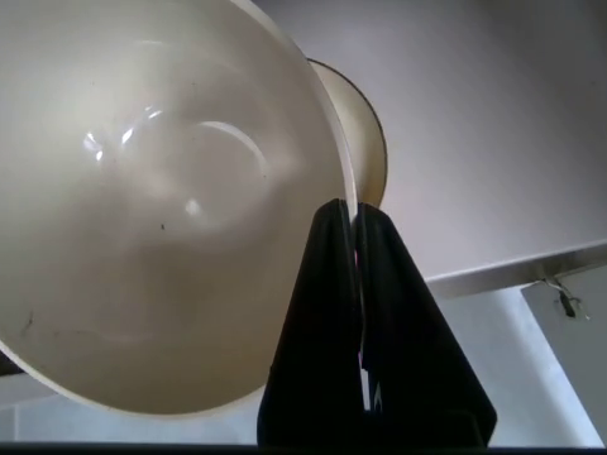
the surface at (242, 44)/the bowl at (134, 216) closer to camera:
the surface at (242, 44)
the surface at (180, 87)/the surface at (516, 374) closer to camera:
the surface at (180, 87)
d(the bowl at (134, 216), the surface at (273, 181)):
3 in
